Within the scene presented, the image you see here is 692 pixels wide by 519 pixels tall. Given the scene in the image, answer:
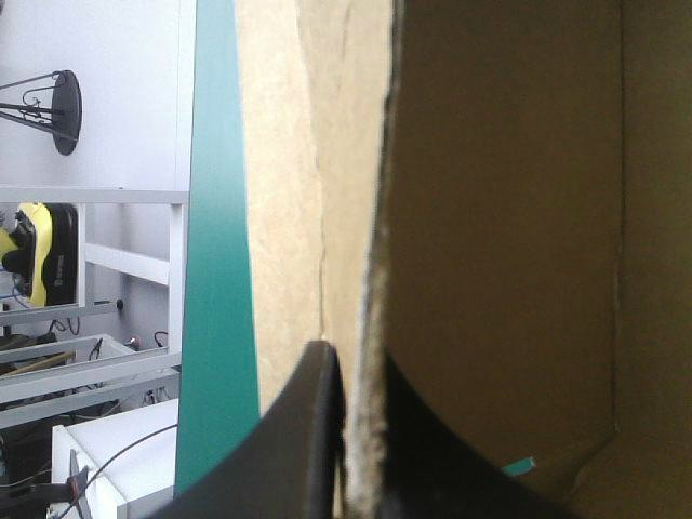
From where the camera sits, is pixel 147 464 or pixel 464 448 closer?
pixel 464 448

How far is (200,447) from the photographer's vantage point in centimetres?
42.9

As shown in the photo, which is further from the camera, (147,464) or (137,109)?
(137,109)

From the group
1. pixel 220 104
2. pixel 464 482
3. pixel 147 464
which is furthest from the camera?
pixel 147 464

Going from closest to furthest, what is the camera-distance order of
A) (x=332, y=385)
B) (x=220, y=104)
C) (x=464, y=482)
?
(x=464, y=482) → (x=332, y=385) → (x=220, y=104)

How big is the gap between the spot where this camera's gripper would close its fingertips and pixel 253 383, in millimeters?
285

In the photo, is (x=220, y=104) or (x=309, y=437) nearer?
(x=309, y=437)

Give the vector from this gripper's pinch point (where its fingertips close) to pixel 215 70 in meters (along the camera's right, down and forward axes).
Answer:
(-0.100, -0.158, 0.302)

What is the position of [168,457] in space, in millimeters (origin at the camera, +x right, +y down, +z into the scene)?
(-385, 505, 1205)

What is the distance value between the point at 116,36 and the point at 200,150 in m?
1.70

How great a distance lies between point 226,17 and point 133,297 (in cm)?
170.0

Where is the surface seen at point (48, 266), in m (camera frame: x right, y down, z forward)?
(-1.162, 0.137, 2.145)

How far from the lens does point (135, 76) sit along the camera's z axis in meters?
1.79

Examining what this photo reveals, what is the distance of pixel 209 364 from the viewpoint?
425 mm

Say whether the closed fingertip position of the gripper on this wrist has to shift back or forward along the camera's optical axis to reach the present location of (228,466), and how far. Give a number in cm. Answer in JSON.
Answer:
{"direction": "back", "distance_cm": 5.0}

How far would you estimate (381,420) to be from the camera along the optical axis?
81 mm

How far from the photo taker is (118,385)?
5.577ft

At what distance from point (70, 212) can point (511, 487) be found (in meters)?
2.40

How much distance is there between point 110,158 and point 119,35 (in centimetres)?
42.5

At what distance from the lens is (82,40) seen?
2.06m

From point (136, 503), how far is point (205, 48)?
963 mm

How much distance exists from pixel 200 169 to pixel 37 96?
7.765 ft

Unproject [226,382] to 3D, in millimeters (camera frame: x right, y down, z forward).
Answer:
(-87, 114, 408)

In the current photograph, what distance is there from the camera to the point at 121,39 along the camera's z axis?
1850mm

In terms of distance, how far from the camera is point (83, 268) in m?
2.06

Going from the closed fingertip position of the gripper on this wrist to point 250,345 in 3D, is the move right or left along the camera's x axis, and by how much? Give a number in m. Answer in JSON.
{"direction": "left", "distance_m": 0.067}

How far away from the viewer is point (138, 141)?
1.78 m
